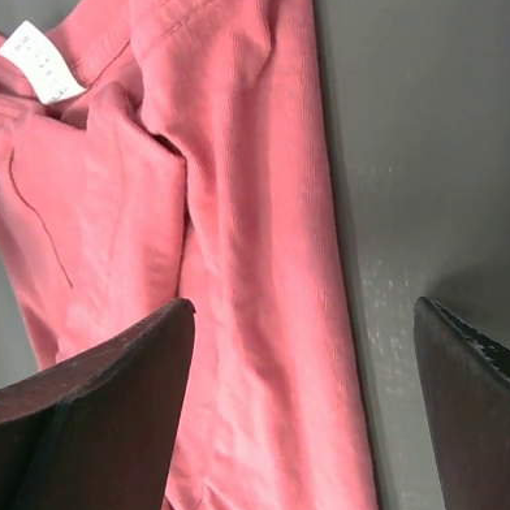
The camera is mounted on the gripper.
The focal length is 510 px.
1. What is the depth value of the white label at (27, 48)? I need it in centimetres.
Approximately 21.7 centimetres.
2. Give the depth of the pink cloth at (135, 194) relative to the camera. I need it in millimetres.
The pink cloth at (135, 194) sits about 188 millimetres away.
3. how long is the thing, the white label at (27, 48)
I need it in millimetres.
36 millimetres, roughly.
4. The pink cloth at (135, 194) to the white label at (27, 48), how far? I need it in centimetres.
They're about 9.2 centimetres apart.
